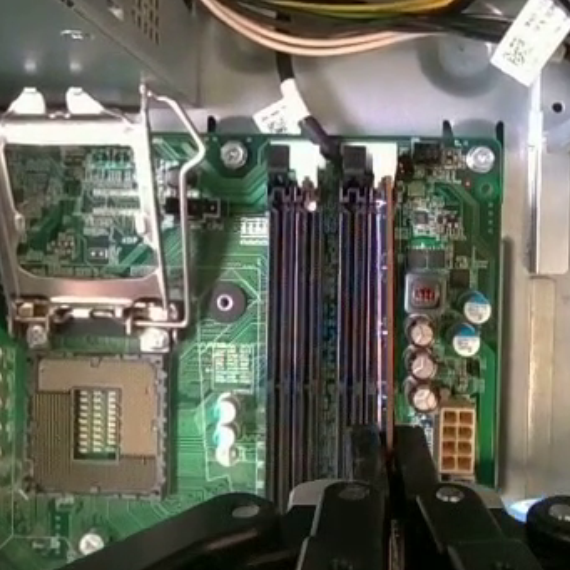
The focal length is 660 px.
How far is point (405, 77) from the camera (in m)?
0.205
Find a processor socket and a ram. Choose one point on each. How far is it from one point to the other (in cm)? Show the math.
Processor socket: pixel (94, 418), depth ≈ 19.6 cm
Ram: pixel (386, 336), depth ≈ 18.4 cm
Difference across the image ≈ 9.0 cm
Depth difference = 19.6 - 18.4 = 1.2 cm
Total distance = √(difference across the image² + depth difference²) = √(9.0² + 1.2²) = 9.1 cm
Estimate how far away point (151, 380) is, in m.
0.195
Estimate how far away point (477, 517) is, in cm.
10.6
